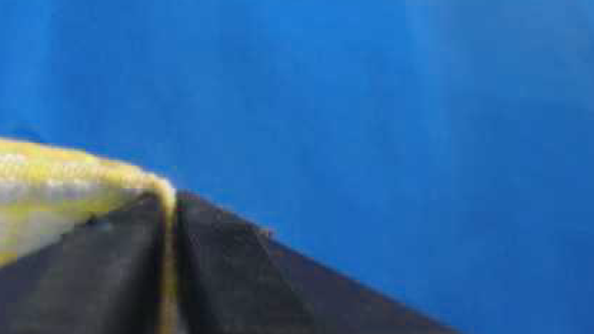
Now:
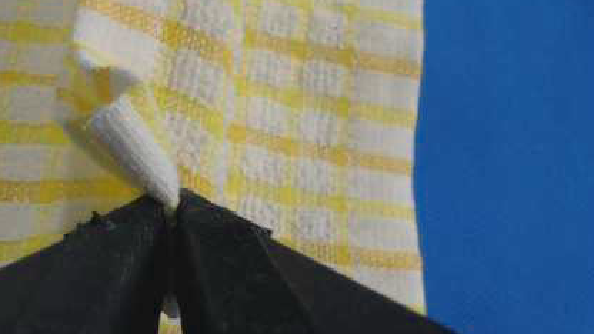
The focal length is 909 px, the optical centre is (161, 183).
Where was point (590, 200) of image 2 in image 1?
out of view
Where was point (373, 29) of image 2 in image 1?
hidden
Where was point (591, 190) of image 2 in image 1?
out of view
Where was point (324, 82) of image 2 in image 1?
out of view
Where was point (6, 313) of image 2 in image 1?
on the gripper
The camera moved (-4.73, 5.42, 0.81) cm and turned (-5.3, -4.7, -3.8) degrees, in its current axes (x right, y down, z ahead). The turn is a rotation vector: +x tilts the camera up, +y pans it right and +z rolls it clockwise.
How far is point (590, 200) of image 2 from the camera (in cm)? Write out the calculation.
In image 1: out of view, so can't triangulate
Depth ≈ 23.5 cm
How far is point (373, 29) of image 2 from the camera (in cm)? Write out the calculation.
In image 1: hidden, so can't triangulate
Depth ≈ 22.8 cm
